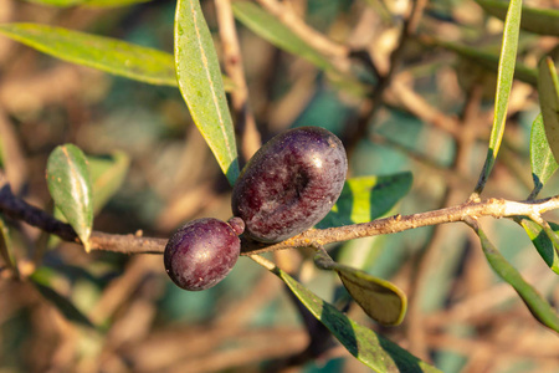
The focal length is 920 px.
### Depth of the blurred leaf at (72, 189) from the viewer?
169 mm

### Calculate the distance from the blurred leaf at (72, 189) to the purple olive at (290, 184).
49 mm

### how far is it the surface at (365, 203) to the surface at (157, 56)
54 mm

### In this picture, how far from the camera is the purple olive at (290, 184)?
140 mm

